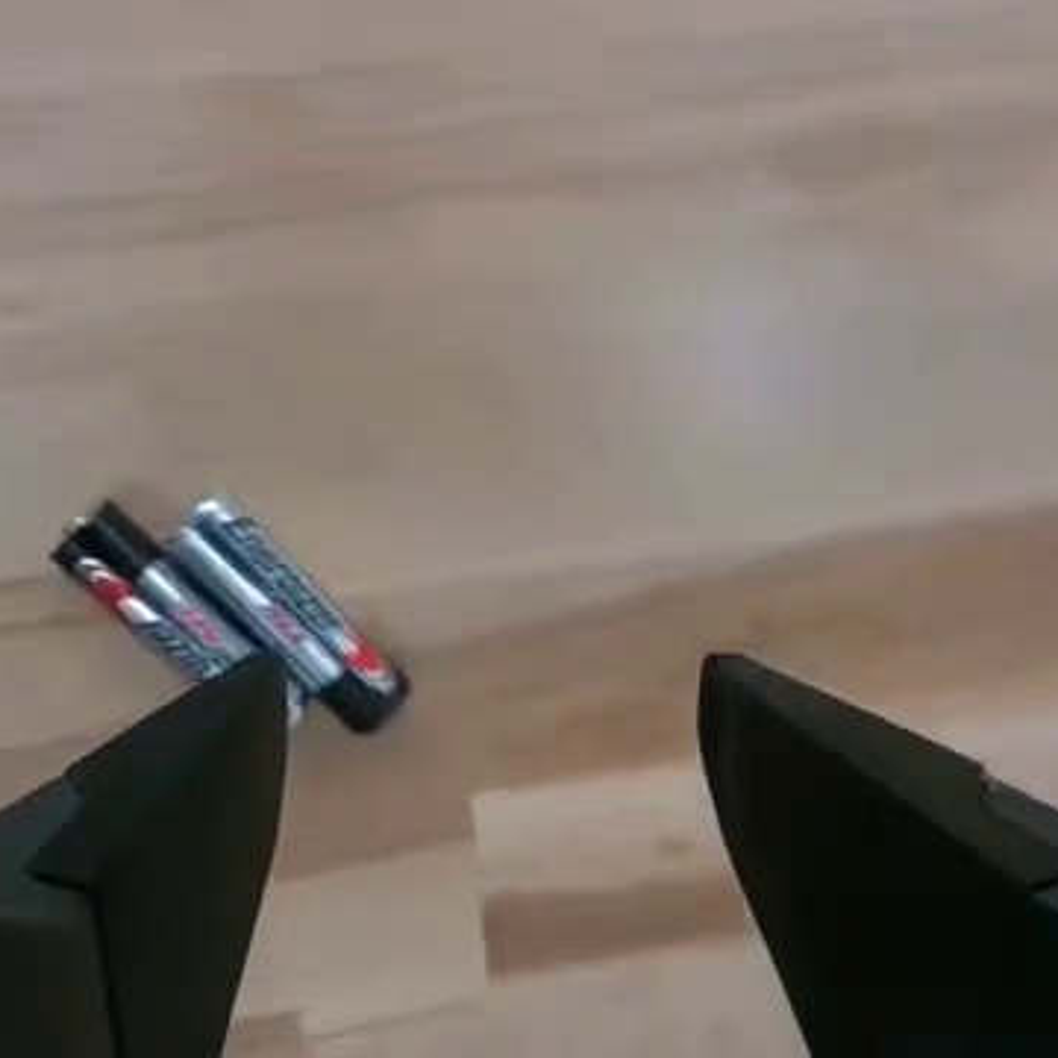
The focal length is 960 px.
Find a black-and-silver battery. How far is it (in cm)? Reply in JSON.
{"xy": [371, 692], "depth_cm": 16.7}
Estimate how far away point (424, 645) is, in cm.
17.9
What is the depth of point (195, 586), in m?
0.16
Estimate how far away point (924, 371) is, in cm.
17.4
